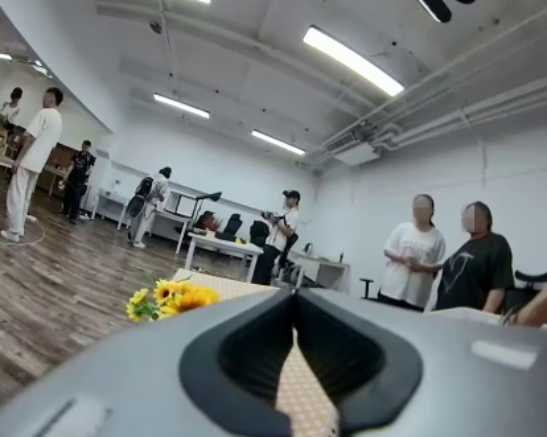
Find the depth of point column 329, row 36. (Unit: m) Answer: Around 1.316m
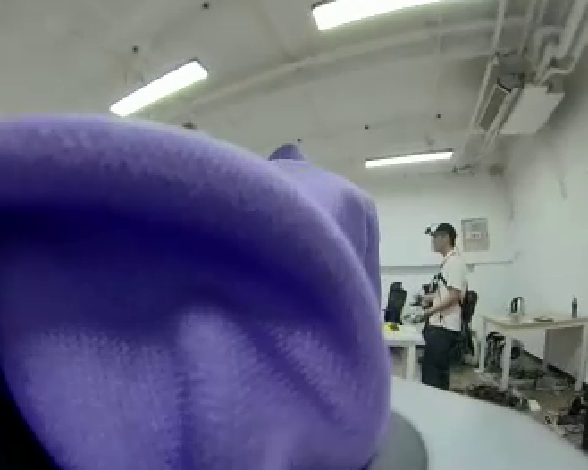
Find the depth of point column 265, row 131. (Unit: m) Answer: Around 4.065m
